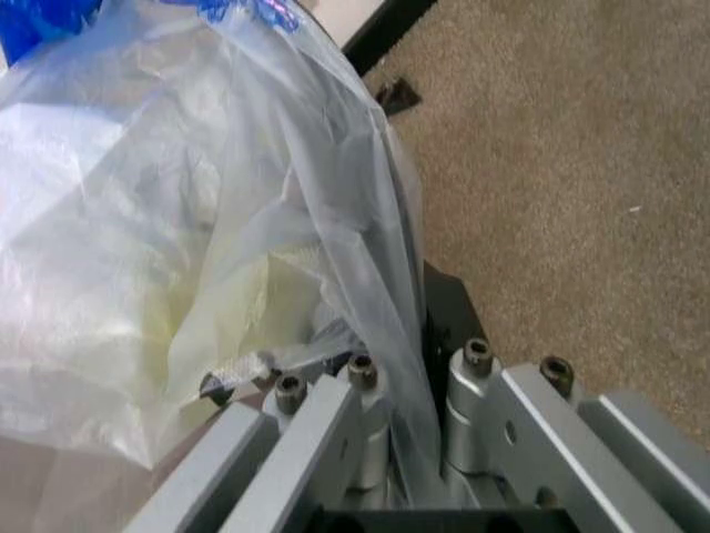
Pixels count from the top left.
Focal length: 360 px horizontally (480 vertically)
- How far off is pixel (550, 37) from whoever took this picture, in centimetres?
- Approx. 38.5 centimetres
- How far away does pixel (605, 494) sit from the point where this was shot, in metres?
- Approx. 0.055 metres
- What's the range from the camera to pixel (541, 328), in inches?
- Approx. 13.8 inches
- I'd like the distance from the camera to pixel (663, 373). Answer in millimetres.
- Approx. 297 millimetres
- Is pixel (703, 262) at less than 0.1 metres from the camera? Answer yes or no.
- No
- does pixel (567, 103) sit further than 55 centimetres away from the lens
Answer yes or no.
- No
